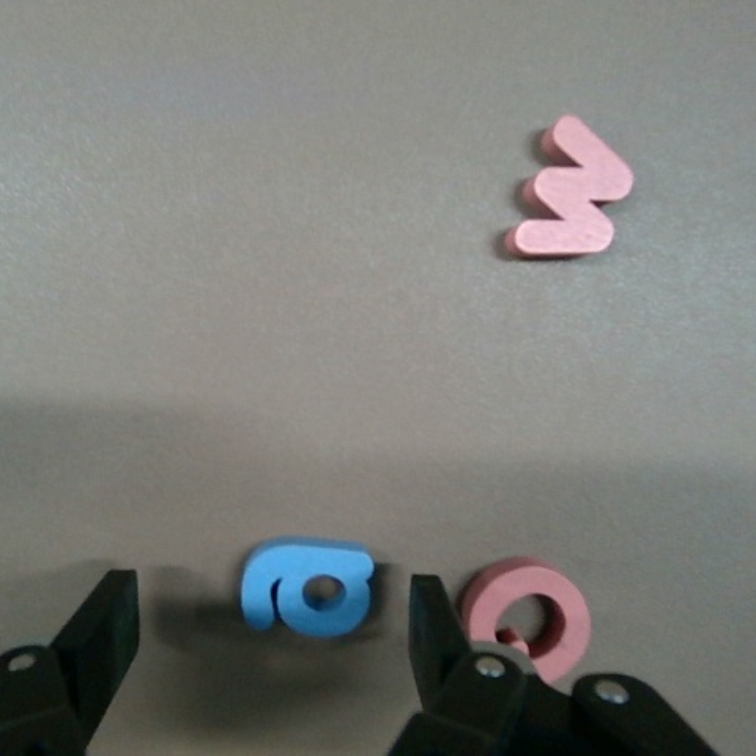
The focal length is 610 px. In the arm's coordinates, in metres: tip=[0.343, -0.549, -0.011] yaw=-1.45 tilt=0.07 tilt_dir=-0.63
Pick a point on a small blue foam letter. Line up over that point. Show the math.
Small blue foam letter: at (281, 566)
Where the gripper would land: (273, 615)
Error right in the picture ≈ 0.002 m
Error up in the picture ≈ 0.016 m
Picture right, in the arm's axes = (cos(yaw), sin(yaw)) = (cos(-1.45), sin(-1.45)) = (0.121, -0.993)
Picture up, in the arm's axes = (-sin(yaw), cos(yaw)) = (0.993, 0.121)
Move = error right * picture right + error up * picture up = 0.002 * (0.121, -0.993) + 0.016 * (0.993, 0.121) = (0.016, 0.000) m
New position = tip + move = (0.343, -0.549) + (0.016, 0.000) = (0.359, -0.549) m
Length of the move = sqrt(0.016^2 + 0.000^2) = 0.016 m
Lined up to begin with (within 0.02 m)? 0.016 < 0.02, so yes
